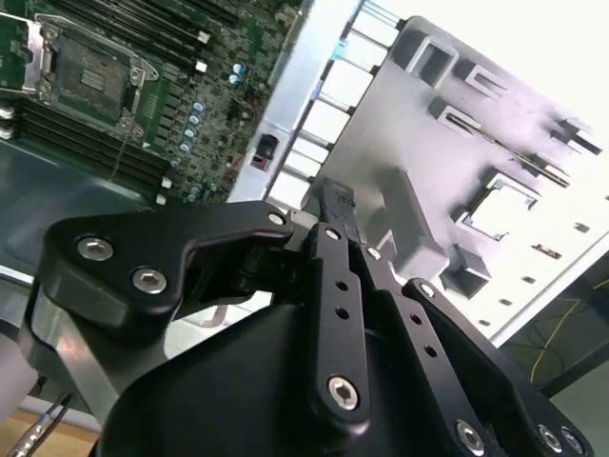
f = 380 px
The distance between the lens and point (110, 122) is 343 millimeters.
The distance between the lens and point (593, 428) is 1630 millimeters.
The distance between the lens and point (160, 128) is 340 millimeters.
The distance between the lens and point (478, 220) is 378 millimeters.
The distance between the lens and point (113, 335) is 70 millimeters.
The distance between the lens and point (324, 227) is 126 millimeters.
